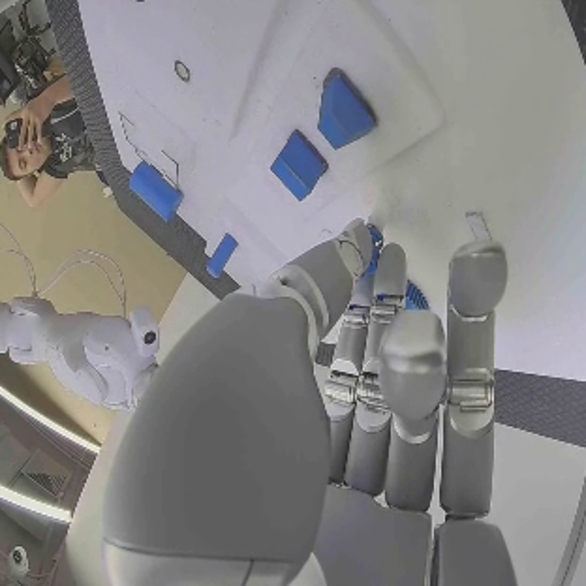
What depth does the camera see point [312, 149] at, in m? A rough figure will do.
0.12 m
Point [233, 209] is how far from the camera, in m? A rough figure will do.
0.23 m
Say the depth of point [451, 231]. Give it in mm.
116 mm
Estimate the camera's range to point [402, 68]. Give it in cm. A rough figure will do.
8 cm
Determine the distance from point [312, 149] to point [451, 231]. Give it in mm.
78 mm
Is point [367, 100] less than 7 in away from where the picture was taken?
yes
